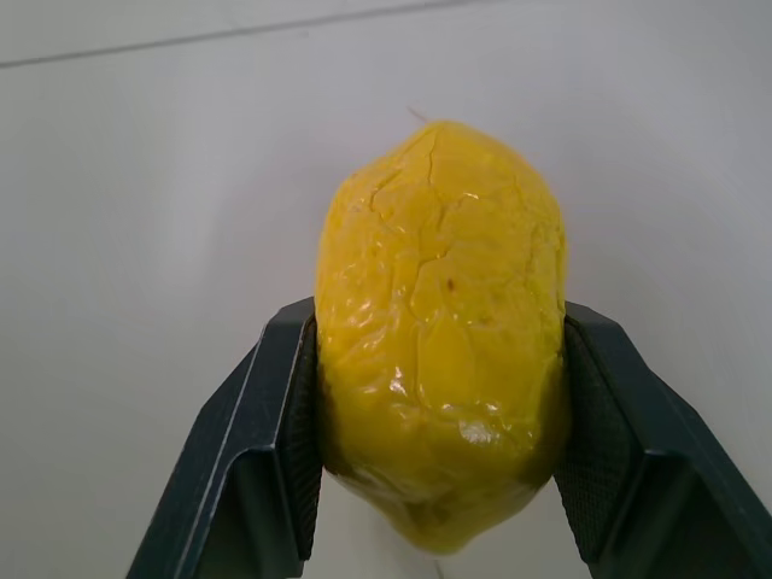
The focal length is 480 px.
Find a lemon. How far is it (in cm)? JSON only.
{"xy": [446, 421], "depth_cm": 6.2}
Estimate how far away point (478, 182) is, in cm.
8.0
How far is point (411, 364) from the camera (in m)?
0.064
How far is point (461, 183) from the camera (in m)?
0.079
